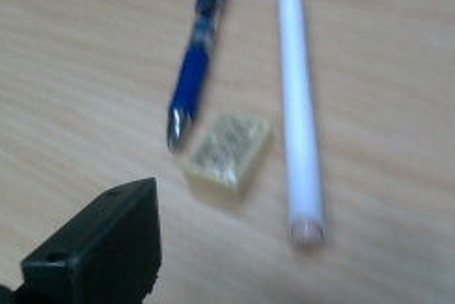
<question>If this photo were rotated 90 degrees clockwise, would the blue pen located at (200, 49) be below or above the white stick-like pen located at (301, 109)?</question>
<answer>above</answer>
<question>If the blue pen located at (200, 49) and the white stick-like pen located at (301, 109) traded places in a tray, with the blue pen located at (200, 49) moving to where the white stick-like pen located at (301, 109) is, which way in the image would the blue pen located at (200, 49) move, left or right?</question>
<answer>right</answer>
